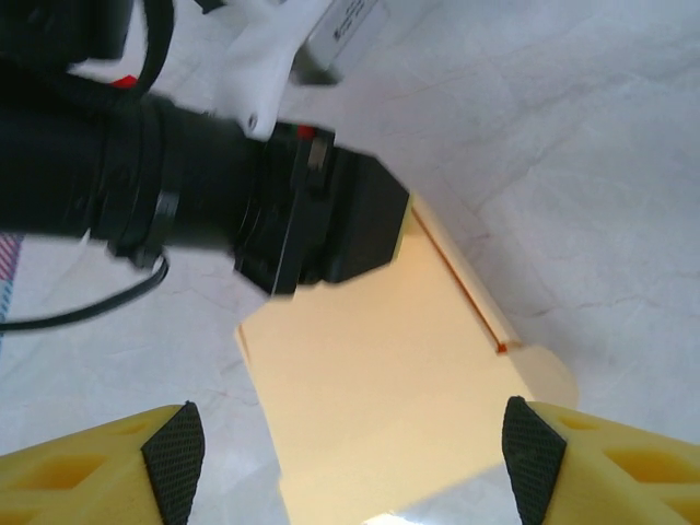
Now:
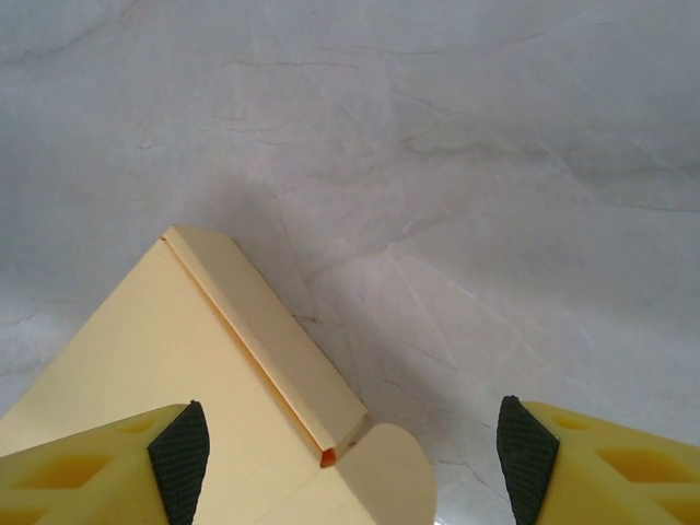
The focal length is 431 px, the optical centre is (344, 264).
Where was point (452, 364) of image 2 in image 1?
[602, 230]
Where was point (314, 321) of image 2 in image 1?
[487, 236]
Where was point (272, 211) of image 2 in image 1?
[438, 177]
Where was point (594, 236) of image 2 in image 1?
[681, 111]
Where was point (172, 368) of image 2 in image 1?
[405, 267]
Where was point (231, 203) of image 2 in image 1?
[407, 182]
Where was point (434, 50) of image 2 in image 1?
[526, 46]
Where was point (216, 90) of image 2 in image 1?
[380, 119]
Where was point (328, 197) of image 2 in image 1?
[476, 155]
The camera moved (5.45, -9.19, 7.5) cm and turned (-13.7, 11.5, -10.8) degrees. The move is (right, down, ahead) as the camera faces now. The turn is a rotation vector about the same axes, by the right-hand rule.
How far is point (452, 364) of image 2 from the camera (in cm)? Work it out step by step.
Same point in image 1: (602, 230)
Lens distortion: small
With the camera's turn undone = (602, 230) rotated by (13.7, -11.5, 10.8) degrees = (513, 170)
Shift in y = 170 - 364 = -194 px
Pixels from centre = 170 - 264 = -94 px
Depth = (focal length * move down - pixels from centre * move ahead) / shift = (431 * (-9.19) - (-94) * 7.5) / (-194) = (-3960.89 - (-705)) / (-194) = -3255.89 / (-194) = 16.8 cm
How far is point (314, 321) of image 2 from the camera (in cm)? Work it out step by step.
Same point in image 1: (487, 236)
Lens distortion: small
With the camera's turn undone = (487, 236) rotated by (13.7, -11.5, 10.8) degrees = (412, 153)
Shift in y = 153 - 321 = -168 px
Pixels from centre = 153 - 264 = -111 px
Depth = (focal length * move down - pixels from centre * move ahead) / shift = (431 * (-9.19) - (-111) * 7.5) / (-168) = (-3960.89 - (-832.5)) / (-168) = -3128.39 / (-168) = 18.6 cm
